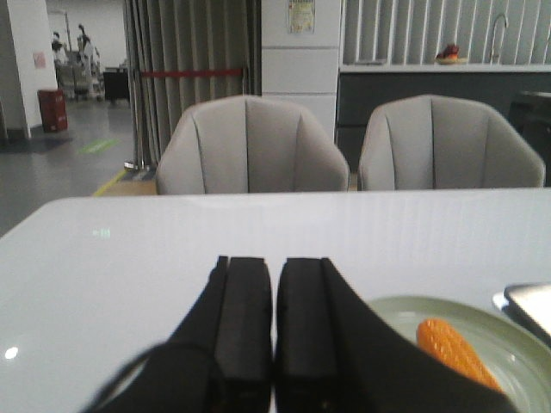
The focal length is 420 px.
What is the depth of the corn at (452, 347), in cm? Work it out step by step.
Actual span ≈ 6.8 cm
Edge pixels: (419, 325), (489, 372)
Span in the image = √((489 - 419)² + (372 - 325)²) = 84 px
Distance from the camera = focal length · actual span / span in the image = 420 · 6.8 / 84 = 34.0 cm
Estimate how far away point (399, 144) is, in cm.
117.7
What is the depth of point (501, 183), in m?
1.141
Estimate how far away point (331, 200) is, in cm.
85.9
